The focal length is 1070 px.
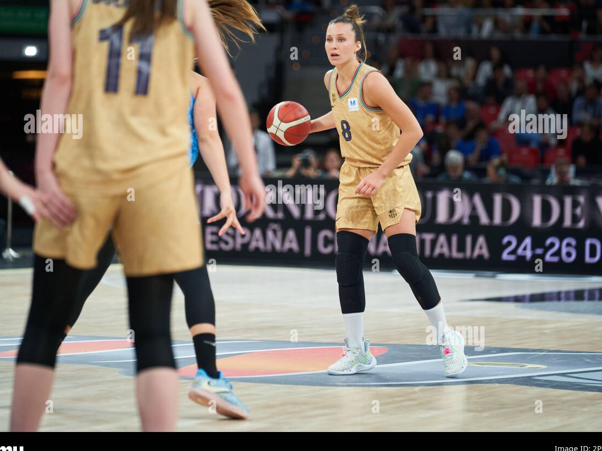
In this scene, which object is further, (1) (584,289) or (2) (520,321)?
(1) (584,289)

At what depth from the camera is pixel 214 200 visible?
590 inches

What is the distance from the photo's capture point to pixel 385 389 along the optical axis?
18.8 ft

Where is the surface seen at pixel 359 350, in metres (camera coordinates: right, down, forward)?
(0.34, 0.73, 6.26)

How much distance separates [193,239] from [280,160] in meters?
15.2

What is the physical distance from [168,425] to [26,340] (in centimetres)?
54

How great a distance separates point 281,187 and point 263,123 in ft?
14.6

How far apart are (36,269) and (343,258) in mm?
3047

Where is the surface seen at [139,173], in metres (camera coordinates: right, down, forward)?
(-0.48, -0.16, 3.18)

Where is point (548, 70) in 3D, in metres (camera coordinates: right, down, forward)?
(4.16, -2.61, 17.93)

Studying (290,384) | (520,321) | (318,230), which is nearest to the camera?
(290,384)

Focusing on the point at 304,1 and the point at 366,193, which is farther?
the point at 304,1

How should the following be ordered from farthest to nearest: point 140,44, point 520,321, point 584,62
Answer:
point 584,62, point 520,321, point 140,44

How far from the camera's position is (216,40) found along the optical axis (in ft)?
11.0

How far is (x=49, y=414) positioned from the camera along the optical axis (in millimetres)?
4927

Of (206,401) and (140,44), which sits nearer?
(140,44)

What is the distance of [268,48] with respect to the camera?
61.3 feet

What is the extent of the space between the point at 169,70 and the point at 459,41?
1546 cm

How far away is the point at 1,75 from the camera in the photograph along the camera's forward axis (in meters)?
18.9

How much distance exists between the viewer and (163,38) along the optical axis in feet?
10.7

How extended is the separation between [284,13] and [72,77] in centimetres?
1536

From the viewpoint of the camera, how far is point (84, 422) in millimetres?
4741
